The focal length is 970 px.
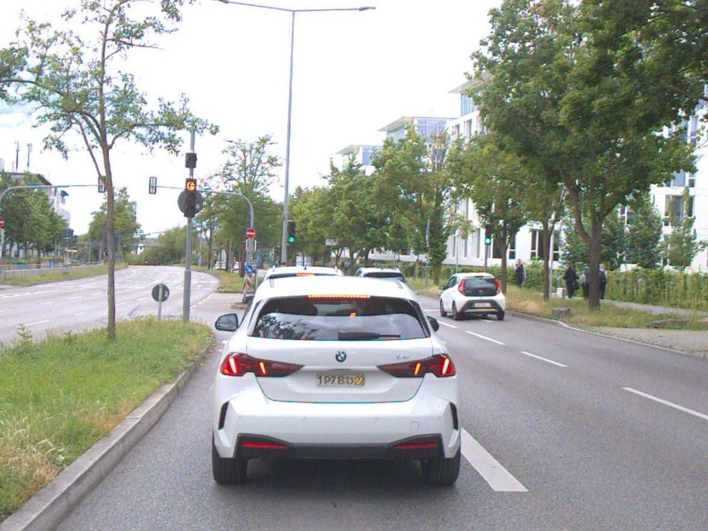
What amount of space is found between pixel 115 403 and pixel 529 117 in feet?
80.9

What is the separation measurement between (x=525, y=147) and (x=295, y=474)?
27.3m

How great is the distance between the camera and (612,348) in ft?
65.9

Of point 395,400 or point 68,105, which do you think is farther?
point 68,105

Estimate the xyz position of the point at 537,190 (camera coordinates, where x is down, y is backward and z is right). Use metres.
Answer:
(-2.75, -37.63, 7.09)

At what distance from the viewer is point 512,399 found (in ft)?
39.7

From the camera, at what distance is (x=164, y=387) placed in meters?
11.4

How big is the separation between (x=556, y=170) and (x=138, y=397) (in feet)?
88.5

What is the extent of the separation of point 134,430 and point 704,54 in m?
16.5

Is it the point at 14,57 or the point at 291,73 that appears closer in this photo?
the point at 14,57

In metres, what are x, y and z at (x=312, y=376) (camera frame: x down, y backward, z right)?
(0.71, -6.47, -0.28)

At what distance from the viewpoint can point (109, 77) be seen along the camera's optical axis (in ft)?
50.0

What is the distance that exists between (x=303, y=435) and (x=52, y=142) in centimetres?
1184

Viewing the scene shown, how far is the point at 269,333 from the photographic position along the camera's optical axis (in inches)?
257

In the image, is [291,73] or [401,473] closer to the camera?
[401,473]

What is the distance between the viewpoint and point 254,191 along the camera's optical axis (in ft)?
213

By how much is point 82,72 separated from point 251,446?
10661 millimetres

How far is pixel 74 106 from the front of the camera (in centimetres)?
1470

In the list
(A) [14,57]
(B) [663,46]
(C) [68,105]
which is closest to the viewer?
(C) [68,105]

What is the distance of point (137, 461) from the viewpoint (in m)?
7.80

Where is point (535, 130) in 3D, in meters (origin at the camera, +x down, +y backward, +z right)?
(-4.34, -32.94, 6.11)

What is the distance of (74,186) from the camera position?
57126 millimetres

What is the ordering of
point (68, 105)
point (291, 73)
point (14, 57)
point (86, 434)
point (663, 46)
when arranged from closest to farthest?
point (86, 434)
point (68, 105)
point (14, 57)
point (663, 46)
point (291, 73)
